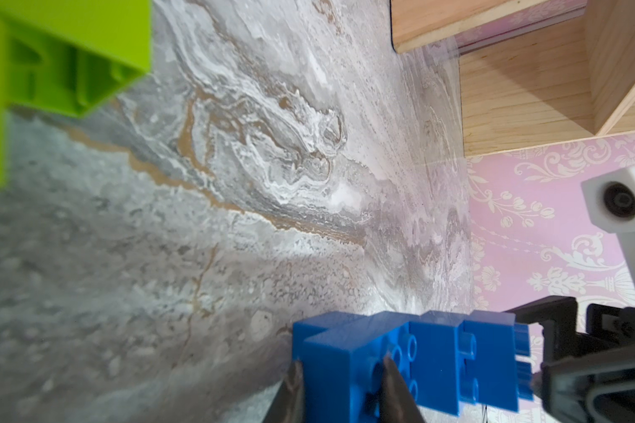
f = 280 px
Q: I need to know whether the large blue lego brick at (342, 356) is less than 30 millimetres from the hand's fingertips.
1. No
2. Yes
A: 2
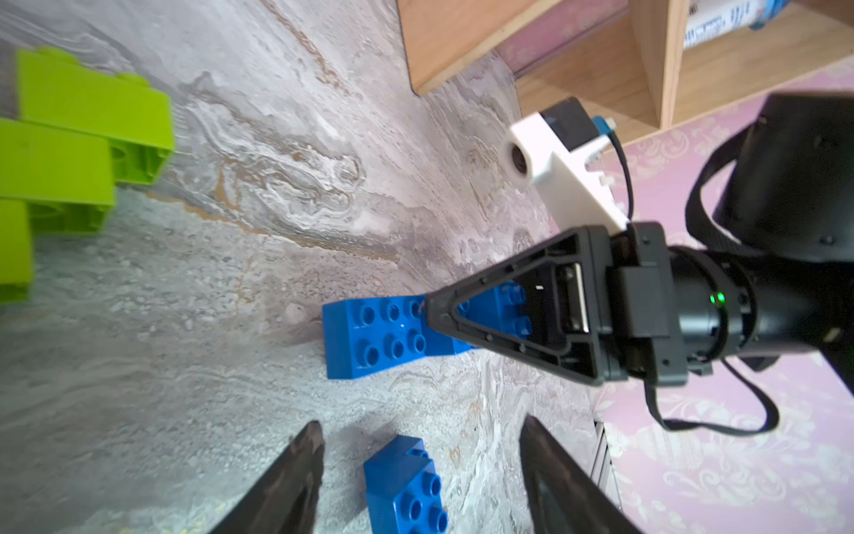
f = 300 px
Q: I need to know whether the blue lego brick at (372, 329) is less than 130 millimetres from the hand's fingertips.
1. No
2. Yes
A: 2
